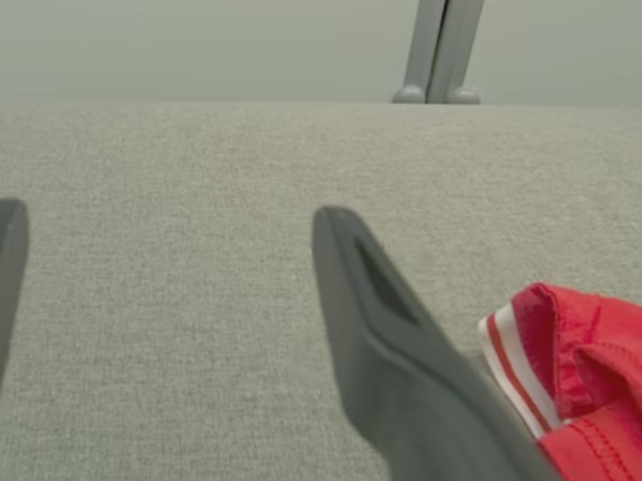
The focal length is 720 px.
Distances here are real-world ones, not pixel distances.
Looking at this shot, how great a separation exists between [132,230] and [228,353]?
98 millimetres

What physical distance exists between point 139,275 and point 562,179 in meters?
0.265

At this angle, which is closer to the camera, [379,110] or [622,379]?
[622,379]

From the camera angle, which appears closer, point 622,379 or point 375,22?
point 622,379

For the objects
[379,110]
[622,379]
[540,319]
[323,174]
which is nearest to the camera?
[622,379]

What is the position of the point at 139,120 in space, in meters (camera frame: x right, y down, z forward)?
(-0.120, -0.081, 0.465)

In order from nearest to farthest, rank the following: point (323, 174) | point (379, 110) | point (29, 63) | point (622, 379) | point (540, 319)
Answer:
point (622, 379) < point (540, 319) < point (323, 174) < point (379, 110) < point (29, 63)

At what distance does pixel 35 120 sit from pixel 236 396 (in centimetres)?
27.5

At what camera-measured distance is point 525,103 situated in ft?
3.205

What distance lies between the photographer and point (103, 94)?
2.786ft

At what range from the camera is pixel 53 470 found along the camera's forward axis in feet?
0.808

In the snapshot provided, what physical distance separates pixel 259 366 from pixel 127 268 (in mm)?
84

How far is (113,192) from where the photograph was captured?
388mm

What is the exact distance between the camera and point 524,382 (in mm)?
300

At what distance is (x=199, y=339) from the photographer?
12.05 inches

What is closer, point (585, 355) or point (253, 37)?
point (585, 355)

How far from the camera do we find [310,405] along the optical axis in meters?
0.289

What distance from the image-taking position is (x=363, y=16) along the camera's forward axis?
870 mm

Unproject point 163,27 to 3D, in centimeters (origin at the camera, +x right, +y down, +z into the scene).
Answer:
(-18.4, -25.6, 82.4)

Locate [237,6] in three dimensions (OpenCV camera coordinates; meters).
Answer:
(-0.095, -0.277, 0.831)

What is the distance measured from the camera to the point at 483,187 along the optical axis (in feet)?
1.449

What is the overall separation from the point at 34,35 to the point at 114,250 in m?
0.568

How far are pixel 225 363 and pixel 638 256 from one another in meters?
0.223
